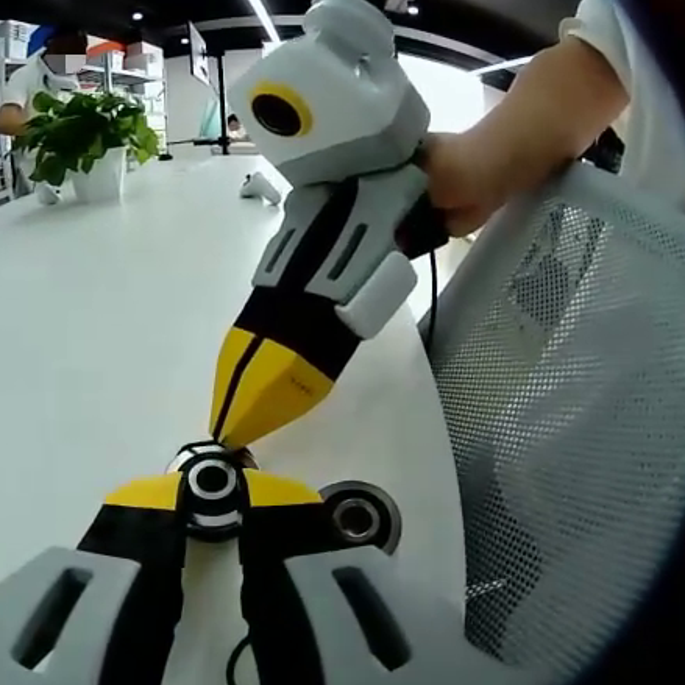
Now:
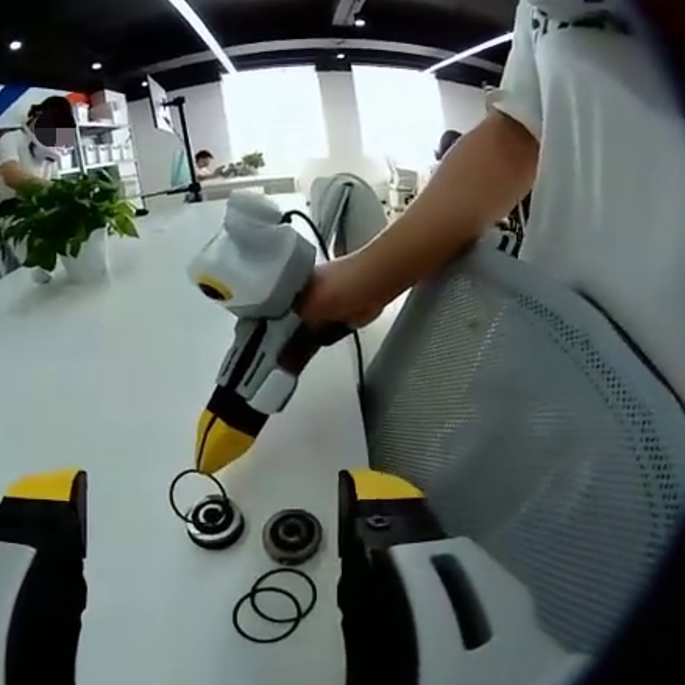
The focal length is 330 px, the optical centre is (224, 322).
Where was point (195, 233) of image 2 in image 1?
[218, 177]
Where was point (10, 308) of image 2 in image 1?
[7, 224]
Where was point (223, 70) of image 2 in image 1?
[267, 38]
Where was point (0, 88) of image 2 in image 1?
[35, 27]
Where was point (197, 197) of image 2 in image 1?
[224, 151]
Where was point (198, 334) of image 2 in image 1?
[216, 250]
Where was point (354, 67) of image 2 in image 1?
[401, 56]
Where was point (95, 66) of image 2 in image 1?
[136, 16]
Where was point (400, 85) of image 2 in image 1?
[444, 81]
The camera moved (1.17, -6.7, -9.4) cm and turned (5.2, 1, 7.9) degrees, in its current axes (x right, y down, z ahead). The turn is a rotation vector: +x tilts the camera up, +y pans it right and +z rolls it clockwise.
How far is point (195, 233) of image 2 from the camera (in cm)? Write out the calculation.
Match in image 1: (218, 177)
Lens distortion: too large to triangulate
Depth by eye ≈ 111.9 cm
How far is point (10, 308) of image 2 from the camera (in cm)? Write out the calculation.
Match in image 1: (7, 224)
Lens distortion: too large to triangulate
Depth by eye ≈ 75.7 cm
